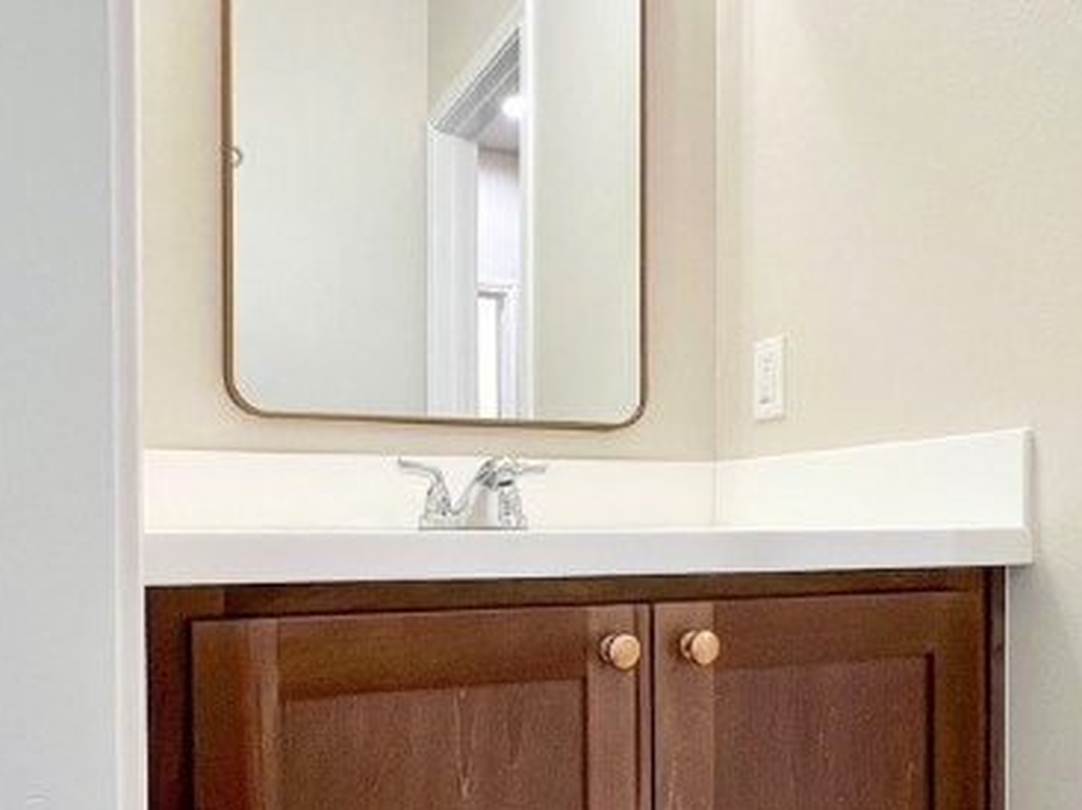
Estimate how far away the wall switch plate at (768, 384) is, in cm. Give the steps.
Edge pixels: (768, 337), (768, 422)
Real size ≈ 12.2 cm
Size in the image = 422 - 337 = 85 px
Focal length ≈ 1090 px
Distance = focal length × real size / size in the image = 1090 × 12.2 / 85 = 156.4 cm
